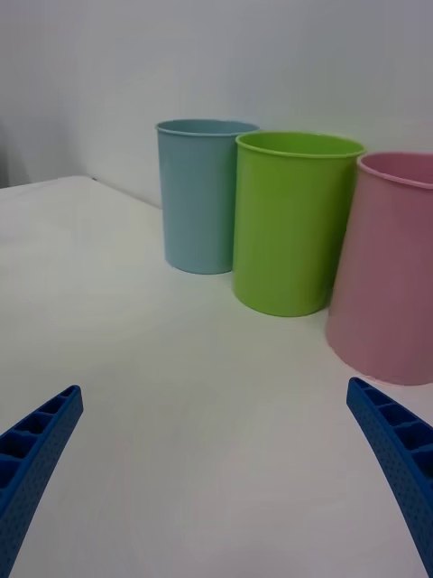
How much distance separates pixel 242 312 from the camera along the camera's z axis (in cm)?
50.8

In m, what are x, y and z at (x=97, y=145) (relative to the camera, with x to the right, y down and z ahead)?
(-0.321, -0.408, 0.986)

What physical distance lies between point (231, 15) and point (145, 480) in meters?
0.65

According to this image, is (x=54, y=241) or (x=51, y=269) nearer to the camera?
(x=51, y=269)

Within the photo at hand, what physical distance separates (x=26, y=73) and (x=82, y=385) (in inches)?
48.00

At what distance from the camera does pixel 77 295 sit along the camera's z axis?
1.757ft

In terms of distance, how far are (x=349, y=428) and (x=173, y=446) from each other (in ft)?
0.57

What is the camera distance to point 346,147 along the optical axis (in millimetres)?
476

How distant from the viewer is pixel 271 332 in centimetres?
47.3

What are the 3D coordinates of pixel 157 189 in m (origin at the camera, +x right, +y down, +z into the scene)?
(-0.134, -0.247, 0.856)

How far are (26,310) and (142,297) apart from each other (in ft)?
0.54

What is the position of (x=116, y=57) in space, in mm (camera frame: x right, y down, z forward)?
(-215, -526, 787)

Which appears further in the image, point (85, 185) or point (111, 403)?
point (85, 185)

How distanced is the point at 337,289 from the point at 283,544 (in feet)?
0.89

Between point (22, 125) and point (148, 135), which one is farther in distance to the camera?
point (22, 125)

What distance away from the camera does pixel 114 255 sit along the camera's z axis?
65.0 centimetres

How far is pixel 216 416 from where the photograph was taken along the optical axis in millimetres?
357

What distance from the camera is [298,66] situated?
501mm

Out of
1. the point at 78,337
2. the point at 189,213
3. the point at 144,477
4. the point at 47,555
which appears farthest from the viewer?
the point at 189,213

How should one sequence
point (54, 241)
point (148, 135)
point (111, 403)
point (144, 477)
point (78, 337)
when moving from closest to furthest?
1. point (144, 477)
2. point (111, 403)
3. point (78, 337)
4. point (54, 241)
5. point (148, 135)

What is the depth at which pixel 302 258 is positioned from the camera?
1.487 feet

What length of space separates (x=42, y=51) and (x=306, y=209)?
1.05 meters

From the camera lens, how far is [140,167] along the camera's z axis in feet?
2.87
